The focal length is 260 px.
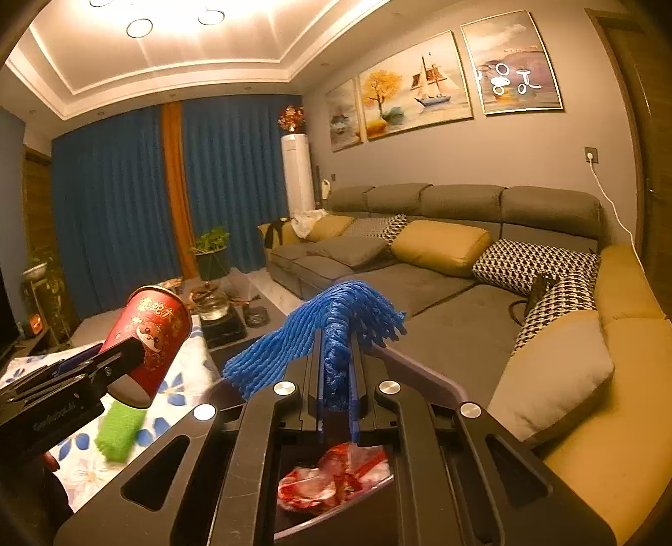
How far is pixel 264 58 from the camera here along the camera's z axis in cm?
225.8

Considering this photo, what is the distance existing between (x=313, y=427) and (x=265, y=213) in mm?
3578

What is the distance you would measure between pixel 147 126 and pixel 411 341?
3.621 m

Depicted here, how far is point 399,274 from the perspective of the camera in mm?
1537

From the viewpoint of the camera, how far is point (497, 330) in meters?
0.790

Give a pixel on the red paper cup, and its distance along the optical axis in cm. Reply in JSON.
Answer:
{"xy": [148, 336], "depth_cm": 14.0}

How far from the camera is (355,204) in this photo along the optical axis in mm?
2522

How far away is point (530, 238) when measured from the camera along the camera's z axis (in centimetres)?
117.7

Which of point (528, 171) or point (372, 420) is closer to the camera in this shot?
point (372, 420)

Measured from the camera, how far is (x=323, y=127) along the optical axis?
9.888 ft

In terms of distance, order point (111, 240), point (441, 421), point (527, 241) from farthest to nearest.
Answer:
point (111, 240)
point (527, 241)
point (441, 421)

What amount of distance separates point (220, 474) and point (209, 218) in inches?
135.61

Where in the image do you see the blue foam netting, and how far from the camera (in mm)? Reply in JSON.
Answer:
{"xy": [339, 315], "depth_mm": 127}

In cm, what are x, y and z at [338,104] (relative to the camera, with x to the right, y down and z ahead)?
(3.8, -198.4, 262.2)

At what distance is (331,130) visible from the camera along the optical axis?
289.4 centimetres

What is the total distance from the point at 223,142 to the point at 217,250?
2404 mm

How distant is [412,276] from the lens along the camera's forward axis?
148.0 cm

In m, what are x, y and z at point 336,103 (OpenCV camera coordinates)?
(0.003, -2.019, 2.659)
